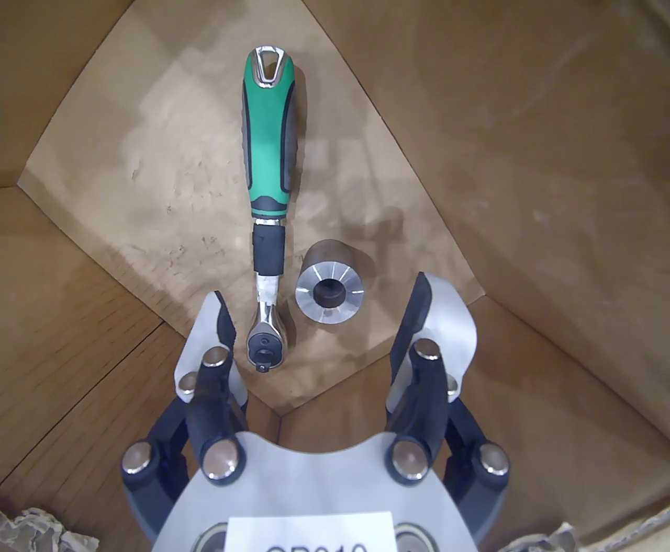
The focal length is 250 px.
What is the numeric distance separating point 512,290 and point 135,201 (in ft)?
0.804

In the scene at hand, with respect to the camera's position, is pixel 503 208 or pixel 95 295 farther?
pixel 95 295

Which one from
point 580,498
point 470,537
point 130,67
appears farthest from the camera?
point 130,67

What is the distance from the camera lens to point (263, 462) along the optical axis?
6.2 cm

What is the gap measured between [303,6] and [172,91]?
0.087 m

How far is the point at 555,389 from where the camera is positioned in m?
0.126

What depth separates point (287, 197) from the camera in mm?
152

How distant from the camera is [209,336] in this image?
0.319 ft

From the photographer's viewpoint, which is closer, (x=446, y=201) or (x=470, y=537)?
(x=470, y=537)

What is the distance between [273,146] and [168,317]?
0.159m

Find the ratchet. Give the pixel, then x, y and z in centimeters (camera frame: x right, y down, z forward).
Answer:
[270,156], at (-3.3, -6.5, 13.4)

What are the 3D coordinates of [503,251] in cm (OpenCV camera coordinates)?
(8.7, -1.4, 12.7)

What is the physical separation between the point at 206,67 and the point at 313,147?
74 mm

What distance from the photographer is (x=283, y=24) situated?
0.419ft

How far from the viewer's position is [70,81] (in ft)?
0.425

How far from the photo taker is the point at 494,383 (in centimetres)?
14.7

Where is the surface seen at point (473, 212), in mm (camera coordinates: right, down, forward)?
(72, -34, 129)

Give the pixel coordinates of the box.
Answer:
(524, 156)

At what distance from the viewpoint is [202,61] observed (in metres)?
0.133
